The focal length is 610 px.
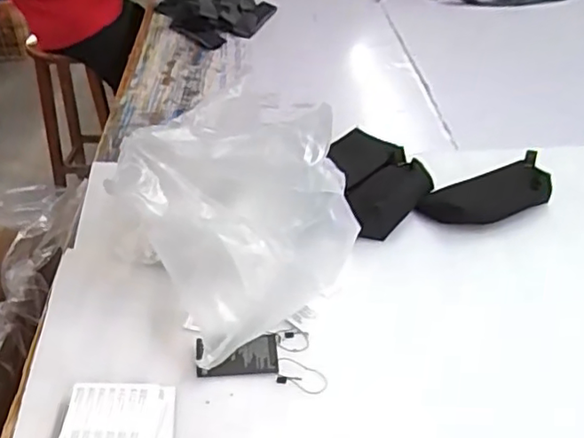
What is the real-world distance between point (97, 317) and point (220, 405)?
212 millimetres

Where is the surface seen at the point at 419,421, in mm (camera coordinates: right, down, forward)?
(167, 269, 817)

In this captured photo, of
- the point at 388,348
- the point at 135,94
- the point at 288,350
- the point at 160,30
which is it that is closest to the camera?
the point at 288,350

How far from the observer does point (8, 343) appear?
891mm

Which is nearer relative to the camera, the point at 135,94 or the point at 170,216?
the point at 170,216

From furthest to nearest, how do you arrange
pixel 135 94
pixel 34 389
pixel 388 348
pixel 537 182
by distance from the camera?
pixel 135 94
pixel 537 182
pixel 388 348
pixel 34 389

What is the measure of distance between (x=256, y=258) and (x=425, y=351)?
333mm

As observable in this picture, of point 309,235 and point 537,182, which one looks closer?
point 309,235

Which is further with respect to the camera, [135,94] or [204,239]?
[135,94]

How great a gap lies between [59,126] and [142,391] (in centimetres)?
188.1

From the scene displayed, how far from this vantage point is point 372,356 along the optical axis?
81.2 cm

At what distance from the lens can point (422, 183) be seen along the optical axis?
92.9 centimetres

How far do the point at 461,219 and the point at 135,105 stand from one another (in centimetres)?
68.6

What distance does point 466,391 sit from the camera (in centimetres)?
83.6

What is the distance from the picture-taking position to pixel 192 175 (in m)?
0.68

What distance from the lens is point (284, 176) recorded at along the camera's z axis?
0.65 metres

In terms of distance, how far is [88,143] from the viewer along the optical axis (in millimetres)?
2341

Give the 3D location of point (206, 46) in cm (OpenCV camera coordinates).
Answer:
(-21.3, -41.5, 152.9)

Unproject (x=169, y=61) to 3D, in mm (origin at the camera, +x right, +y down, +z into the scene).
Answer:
(-284, -358, 1429)

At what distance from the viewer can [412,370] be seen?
33.09 inches

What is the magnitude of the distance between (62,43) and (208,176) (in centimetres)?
144.5

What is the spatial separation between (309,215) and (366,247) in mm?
201

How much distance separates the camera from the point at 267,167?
64.5 centimetres
